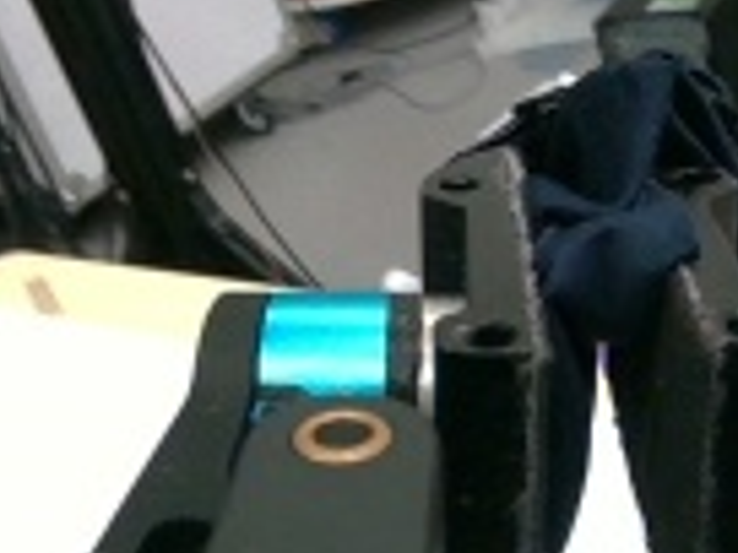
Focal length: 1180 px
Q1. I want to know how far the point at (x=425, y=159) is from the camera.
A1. 225.0 cm.

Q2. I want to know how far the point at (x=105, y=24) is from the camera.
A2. 144.5 cm.

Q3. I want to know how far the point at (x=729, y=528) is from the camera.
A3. 8.0 cm.

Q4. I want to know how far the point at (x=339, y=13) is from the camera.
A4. 304.7 cm.

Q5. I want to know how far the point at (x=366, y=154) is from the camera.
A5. 234.6 cm.

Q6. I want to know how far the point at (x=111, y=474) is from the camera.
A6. 53.0 cm.

